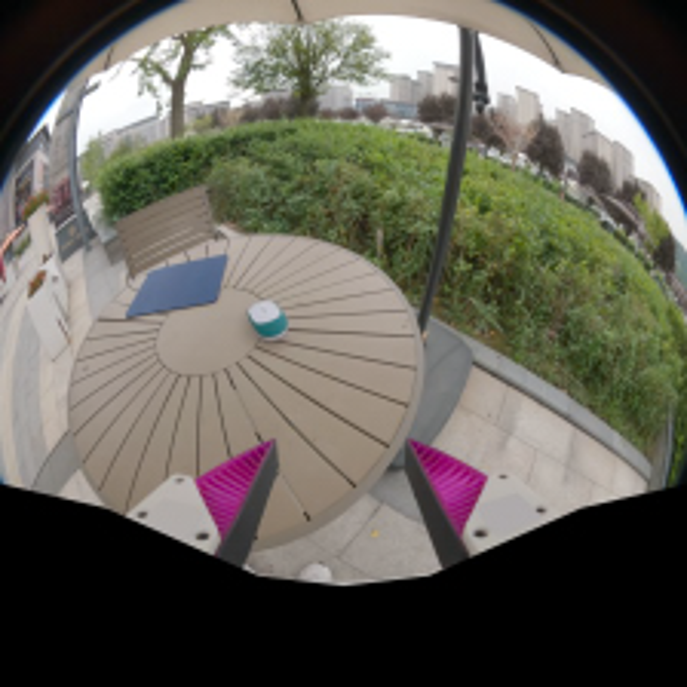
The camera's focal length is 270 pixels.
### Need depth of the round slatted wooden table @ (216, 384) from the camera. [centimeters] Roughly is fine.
39 cm

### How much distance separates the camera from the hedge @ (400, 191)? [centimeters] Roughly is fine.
157 cm

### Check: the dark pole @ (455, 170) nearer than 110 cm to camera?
Yep

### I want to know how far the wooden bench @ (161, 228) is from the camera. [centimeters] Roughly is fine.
90 cm

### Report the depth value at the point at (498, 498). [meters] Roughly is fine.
0.08 m

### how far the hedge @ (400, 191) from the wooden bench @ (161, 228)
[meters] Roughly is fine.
1.45 m

